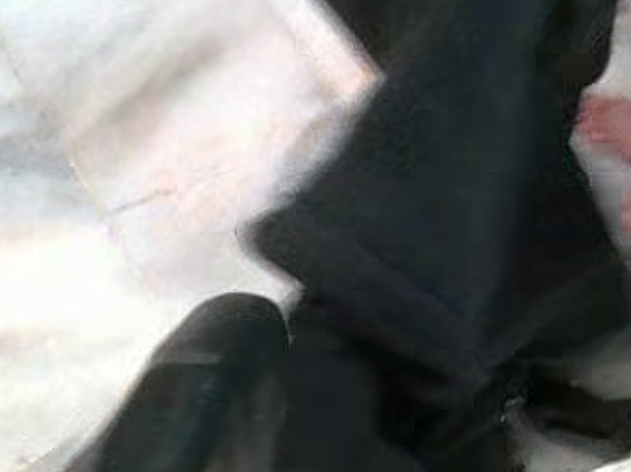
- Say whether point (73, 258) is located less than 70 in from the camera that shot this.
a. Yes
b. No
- a
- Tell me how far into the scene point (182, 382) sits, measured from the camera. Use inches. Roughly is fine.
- 3 in.
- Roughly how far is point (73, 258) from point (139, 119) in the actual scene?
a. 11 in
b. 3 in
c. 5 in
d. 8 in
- d
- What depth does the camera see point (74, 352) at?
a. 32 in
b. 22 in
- a
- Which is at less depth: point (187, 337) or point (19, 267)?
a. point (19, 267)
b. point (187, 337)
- b
